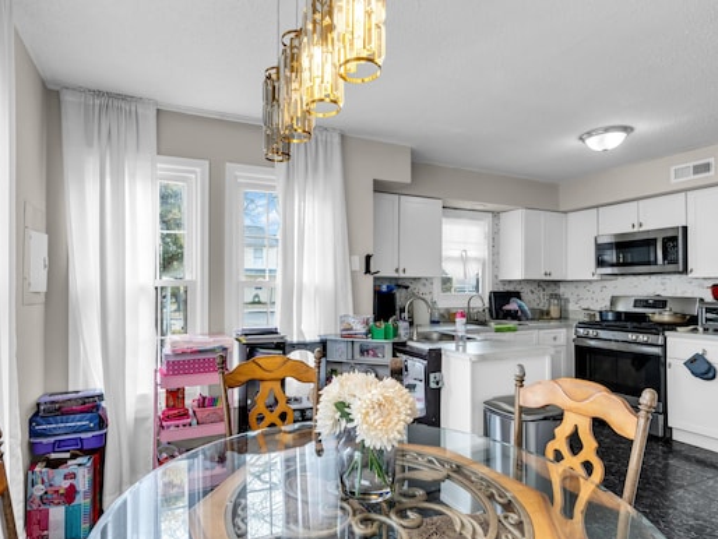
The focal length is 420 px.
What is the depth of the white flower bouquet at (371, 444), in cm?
116.3
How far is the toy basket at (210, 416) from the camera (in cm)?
280.3
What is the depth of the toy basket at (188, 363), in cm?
268.8
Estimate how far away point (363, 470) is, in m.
1.191
